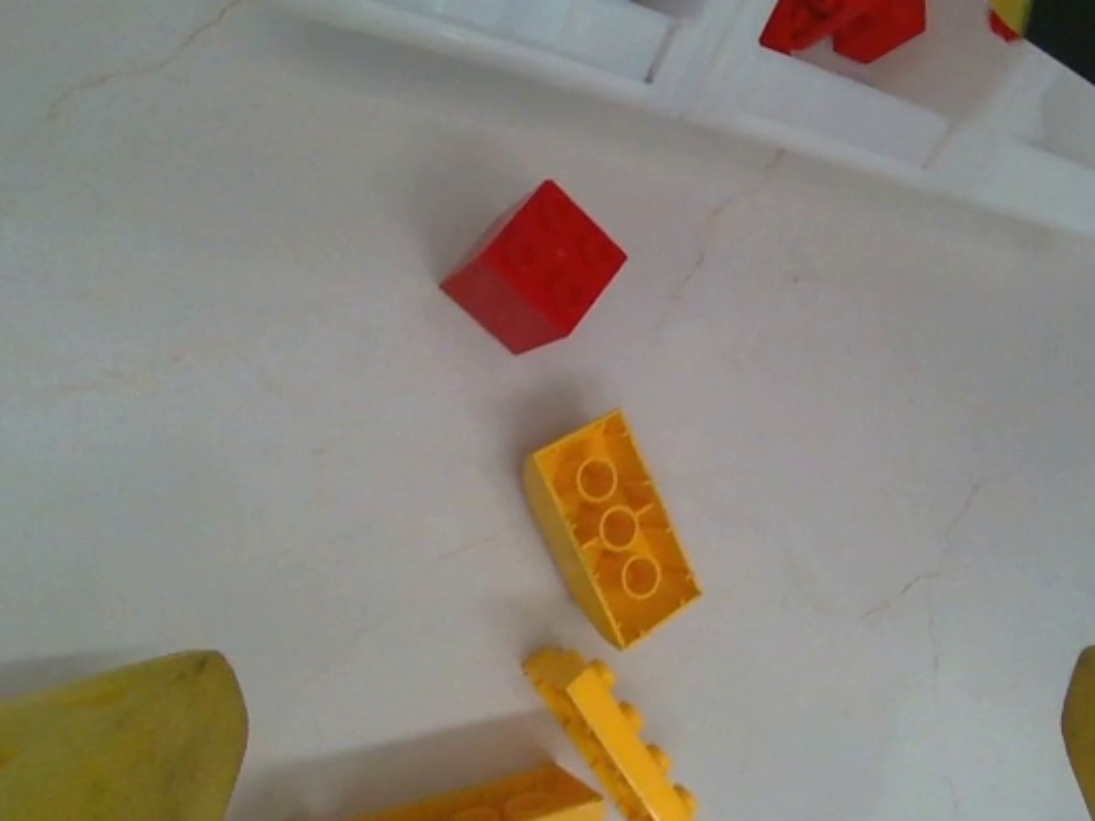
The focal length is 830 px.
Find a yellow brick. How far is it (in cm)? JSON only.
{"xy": [591, 493], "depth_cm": 24.3}
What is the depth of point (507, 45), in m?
0.226
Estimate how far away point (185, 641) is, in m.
0.202
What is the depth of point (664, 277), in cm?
28.5
